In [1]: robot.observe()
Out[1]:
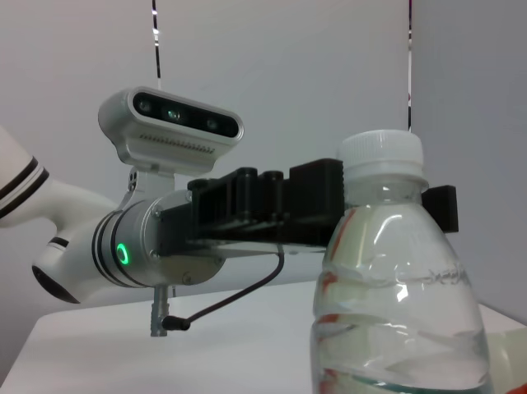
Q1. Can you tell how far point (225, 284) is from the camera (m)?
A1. 0.809 metres.

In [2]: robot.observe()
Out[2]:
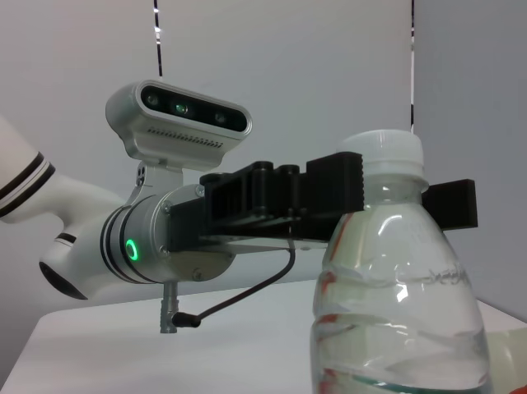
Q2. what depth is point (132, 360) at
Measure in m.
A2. 0.565 metres.

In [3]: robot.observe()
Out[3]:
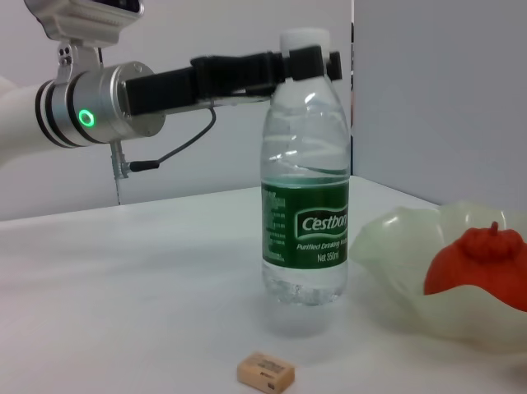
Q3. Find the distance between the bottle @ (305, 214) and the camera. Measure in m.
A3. 0.321 metres.

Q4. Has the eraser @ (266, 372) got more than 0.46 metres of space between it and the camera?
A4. No.

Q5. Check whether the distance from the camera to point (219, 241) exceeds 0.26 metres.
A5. Yes.

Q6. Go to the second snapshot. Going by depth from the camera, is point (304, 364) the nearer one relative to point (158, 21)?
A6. Yes.

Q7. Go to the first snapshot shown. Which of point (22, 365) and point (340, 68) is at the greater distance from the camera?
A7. Point (340, 68).

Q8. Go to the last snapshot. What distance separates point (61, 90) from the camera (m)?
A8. 0.370 metres.

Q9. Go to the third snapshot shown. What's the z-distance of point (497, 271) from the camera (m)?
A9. 0.366 metres.

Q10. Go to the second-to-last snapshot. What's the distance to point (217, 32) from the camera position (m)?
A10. 0.747 metres.

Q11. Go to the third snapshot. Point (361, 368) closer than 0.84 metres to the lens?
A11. Yes.

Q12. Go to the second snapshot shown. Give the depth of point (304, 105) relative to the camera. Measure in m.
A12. 0.788 metres.

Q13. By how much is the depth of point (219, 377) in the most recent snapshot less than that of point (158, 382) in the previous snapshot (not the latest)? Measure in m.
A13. 0.178 metres.

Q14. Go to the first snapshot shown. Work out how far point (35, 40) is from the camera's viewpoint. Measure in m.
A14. 0.700 metres.

